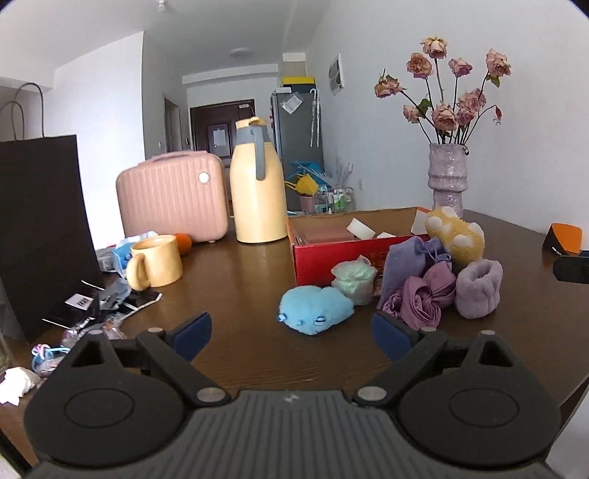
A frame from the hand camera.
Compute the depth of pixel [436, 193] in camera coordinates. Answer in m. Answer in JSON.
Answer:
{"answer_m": 0.786}
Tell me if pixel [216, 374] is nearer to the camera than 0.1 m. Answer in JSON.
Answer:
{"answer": false}
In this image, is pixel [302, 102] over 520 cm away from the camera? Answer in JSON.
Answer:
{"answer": false}
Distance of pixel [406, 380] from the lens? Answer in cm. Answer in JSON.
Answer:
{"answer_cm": 6.1}
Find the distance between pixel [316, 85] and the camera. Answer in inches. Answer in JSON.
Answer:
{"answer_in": 117.2}
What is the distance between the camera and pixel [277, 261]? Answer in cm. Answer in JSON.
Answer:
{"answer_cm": 55.1}
